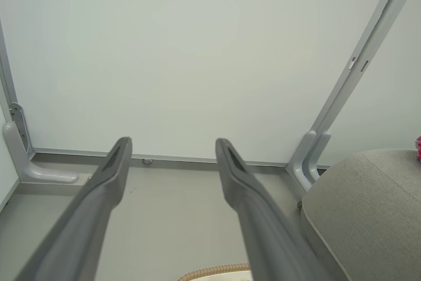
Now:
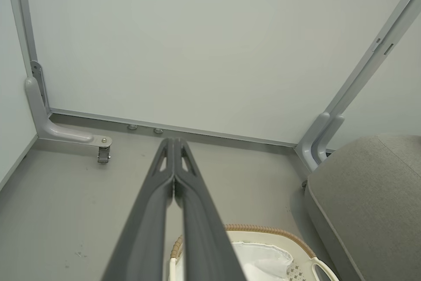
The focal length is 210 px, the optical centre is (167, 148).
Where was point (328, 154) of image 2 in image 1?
[321, 172]
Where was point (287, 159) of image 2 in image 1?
[279, 179]
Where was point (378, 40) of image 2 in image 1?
[353, 58]
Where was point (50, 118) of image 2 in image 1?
[32, 160]
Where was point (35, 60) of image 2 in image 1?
[14, 101]
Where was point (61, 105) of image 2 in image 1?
[44, 144]
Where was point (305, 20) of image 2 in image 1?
[280, 46]
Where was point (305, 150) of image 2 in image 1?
[297, 169]
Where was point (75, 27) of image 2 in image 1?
[54, 68]
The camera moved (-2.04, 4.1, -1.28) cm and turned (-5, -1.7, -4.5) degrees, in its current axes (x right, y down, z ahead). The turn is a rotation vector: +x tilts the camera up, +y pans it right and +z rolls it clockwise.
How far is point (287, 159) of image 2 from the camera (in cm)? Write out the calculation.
Match in image 1: (279, 179)
Lens distortion: small
Corrected for the turn = (279, 179) rotated by (5, 1.7, 4.5) degrees = (284, 170)
Disparity in y = 170 − 159 = 11 px
Pixels from centre = 170 − 148 = 22 px
Depth = (focal length × move down − pixels from centre × move ahead) ÷ disparity = (210 × 4.1 − 22 × (-1.28)) ÷ 11 = (861 − (-28.16)) ÷ 11 = 889.16 ÷ 11 = 80.8 cm
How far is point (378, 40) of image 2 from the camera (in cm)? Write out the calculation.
Match in image 1: (353, 58)
Lens distortion: too large to triangulate
Estimated depth ≈ 57.3 cm
